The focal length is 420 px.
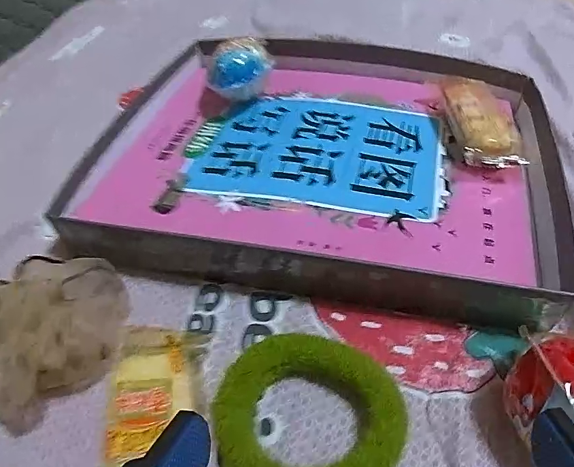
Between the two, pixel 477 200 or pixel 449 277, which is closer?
pixel 449 277

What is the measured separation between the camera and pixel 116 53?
0.438m

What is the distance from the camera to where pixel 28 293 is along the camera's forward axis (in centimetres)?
16.7

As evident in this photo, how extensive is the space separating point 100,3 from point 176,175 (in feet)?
1.836

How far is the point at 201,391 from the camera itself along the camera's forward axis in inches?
6.82

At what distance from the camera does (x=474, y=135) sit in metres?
0.247

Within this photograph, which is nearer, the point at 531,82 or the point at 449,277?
the point at 449,277

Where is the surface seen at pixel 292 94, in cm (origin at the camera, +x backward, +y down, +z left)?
(-33.2, -11.4, -0.1)

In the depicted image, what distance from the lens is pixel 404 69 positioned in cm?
33.0

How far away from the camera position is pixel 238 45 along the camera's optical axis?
1.008ft

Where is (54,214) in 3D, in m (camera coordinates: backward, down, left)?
(-0.238, -0.017, 0.150)

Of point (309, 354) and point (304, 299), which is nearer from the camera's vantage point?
point (309, 354)

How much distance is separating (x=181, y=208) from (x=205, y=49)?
0.195 meters

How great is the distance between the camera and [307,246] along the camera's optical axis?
0.226 metres

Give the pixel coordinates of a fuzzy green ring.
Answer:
(309,422)

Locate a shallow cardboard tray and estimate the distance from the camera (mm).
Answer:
(309, 267), 194 mm

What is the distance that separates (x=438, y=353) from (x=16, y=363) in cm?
19.8

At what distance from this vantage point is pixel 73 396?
17.9 centimetres
